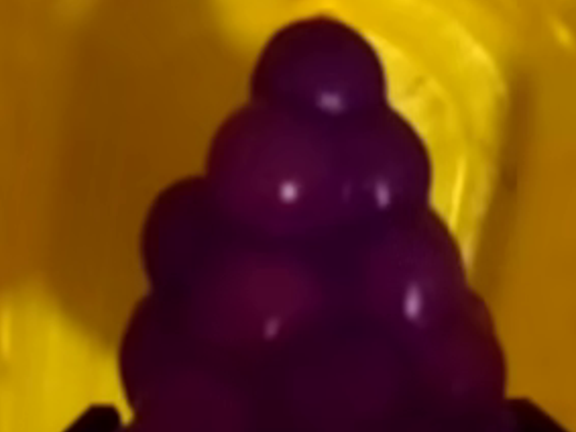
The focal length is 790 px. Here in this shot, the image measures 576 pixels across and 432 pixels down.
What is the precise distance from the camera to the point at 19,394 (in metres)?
0.213

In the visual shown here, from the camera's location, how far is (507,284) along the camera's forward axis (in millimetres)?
221

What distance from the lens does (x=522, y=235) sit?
0.715 feet

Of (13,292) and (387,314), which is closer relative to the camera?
(387,314)

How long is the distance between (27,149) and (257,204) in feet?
0.371

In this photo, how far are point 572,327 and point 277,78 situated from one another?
0.406 ft

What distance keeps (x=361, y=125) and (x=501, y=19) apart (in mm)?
115

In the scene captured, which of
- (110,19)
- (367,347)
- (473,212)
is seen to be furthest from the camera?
(473,212)

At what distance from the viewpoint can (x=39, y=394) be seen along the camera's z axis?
8.68 inches

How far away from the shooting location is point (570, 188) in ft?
0.661

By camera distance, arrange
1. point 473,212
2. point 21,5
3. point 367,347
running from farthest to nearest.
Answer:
point 473,212 > point 21,5 > point 367,347

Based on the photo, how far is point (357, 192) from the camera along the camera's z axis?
0.351ft

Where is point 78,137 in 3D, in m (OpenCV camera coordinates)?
(-0.057, -0.022, 0.210)

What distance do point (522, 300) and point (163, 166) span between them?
107 millimetres

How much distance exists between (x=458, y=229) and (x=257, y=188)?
12.9 cm

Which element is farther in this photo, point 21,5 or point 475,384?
point 21,5

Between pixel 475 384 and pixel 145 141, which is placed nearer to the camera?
pixel 475 384

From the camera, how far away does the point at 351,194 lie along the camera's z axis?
107 millimetres

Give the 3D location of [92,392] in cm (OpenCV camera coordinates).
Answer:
(-5.8, 5.2, 22.6)

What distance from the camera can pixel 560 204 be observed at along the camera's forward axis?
20.6 centimetres

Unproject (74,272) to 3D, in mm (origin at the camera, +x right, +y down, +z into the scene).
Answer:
(-61, 16, 218)

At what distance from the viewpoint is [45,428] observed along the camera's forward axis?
0.732 ft
